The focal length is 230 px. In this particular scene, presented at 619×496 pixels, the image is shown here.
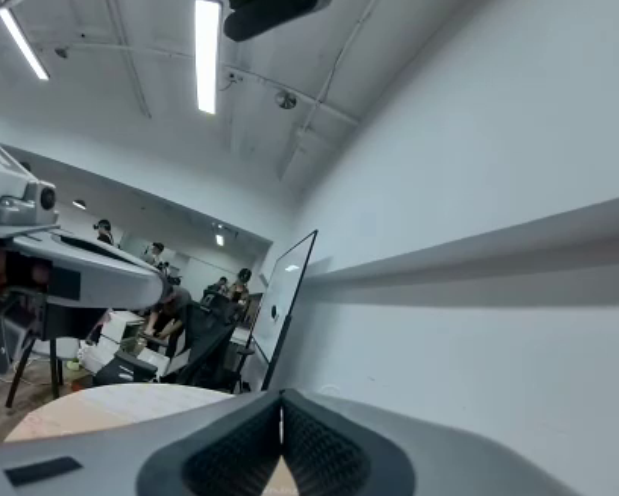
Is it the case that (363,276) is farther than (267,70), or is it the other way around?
(267,70)

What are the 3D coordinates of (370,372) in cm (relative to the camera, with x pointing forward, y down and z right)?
(92.0, 54.3, 28.6)

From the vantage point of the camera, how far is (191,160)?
322.3cm

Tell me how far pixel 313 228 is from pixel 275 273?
57.8 centimetres

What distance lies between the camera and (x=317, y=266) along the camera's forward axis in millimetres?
1647

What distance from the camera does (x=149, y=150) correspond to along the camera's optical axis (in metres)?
3.05

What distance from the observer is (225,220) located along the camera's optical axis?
3.18 metres

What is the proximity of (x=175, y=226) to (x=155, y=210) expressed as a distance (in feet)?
2.26

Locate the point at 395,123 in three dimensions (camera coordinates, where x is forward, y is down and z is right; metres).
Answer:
(1.335, -0.768, 0.531)

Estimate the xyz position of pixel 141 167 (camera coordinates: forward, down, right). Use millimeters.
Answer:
(2969, -1334, -2531)

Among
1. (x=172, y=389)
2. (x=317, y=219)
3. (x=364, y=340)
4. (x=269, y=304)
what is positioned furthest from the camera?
(x=317, y=219)

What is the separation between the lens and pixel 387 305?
1021 millimetres

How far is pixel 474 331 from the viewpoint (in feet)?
1.92

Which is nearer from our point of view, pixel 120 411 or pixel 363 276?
pixel 120 411

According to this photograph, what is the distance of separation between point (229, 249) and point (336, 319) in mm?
4247

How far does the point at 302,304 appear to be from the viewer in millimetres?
2124

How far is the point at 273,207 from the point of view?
3447 mm

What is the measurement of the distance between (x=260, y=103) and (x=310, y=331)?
8.000ft

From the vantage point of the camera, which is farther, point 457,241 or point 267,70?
point 267,70

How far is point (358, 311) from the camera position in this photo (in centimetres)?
122.0

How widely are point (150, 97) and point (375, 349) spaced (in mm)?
4137

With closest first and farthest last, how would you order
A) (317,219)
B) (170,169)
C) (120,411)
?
(120,411) < (317,219) < (170,169)

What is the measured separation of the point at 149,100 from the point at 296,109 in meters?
2.40
